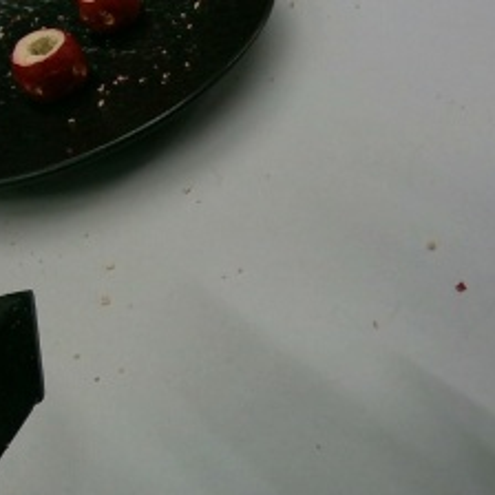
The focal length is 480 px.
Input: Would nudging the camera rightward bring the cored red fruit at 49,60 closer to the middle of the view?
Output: No
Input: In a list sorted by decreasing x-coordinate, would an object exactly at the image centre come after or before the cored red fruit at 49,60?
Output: Before
